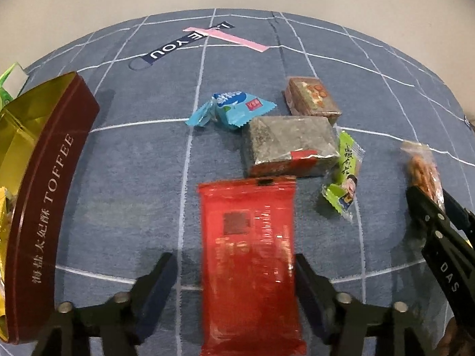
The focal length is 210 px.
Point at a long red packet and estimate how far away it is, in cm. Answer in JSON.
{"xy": [250, 310], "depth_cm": 9.7}
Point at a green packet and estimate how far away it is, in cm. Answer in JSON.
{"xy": [338, 192], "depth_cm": 12.1}
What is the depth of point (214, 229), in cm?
11.1
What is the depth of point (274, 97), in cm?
16.8
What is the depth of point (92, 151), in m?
0.148
